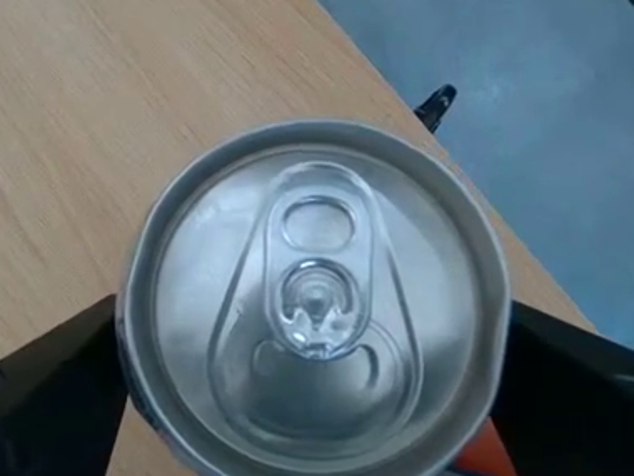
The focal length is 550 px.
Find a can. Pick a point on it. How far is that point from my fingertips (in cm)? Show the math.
Where the fingertips would meet: at (297, 324), depth ≈ 10.9 cm
Can: at (312, 311), depth ≈ 8.6 cm
Forward = object depth - fingertip depth = 8.6 - 10.9 = -2.3 cm
Right of the fingertips ≈ 0.0 cm
Down from the fingertips ≈ -0.6 cm
Total distance = √(forward² + right² + down²) = √((-2.3)² + 0.0² + (-0.6)²) = 2.4 cm
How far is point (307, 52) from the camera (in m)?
0.214
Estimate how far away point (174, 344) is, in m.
0.087
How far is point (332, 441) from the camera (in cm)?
8.4
